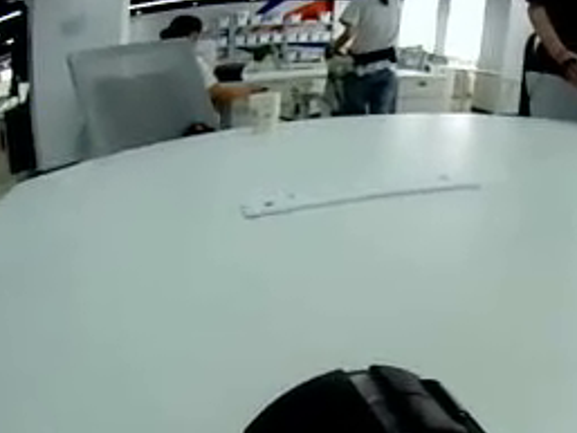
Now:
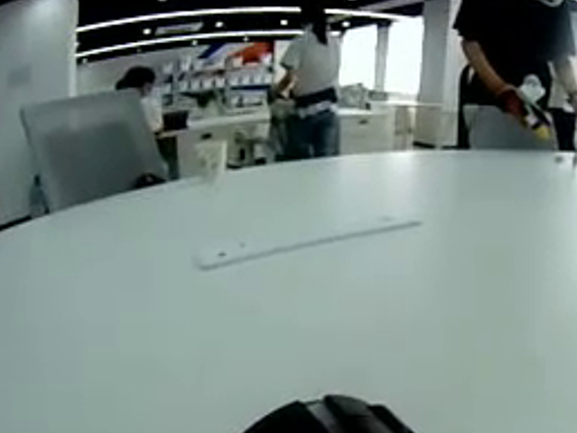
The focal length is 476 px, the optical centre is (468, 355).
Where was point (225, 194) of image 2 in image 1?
[276, 145]
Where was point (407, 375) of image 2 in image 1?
[457, 345]
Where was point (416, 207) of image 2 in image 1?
[472, 171]
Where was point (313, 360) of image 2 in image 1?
[356, 320]
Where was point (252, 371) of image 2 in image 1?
[292, 328]
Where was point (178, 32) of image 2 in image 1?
out of view
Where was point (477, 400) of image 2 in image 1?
[529, 377]
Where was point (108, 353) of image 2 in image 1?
[142, 301]
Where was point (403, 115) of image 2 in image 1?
[462, 80]
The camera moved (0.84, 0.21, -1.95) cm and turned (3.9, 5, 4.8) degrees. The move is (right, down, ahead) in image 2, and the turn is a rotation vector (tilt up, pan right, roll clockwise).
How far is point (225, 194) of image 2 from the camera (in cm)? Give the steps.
Same point in image 1: (276, 145)
Lens distortion: too large to triangulate
Depth by eye ~ 75.6 cm
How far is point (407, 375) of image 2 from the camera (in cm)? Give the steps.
Same point in image 1: (457, 345)
Lens distortion: small
With the camera's turn undone = (457, 345) rotated by (-3.9, -5, -4.8) degrees = (416, 380)
Parallax in x = 416 - 407 = 9 px, too small to triangulate
Depth by eye ~ 33.0 cm
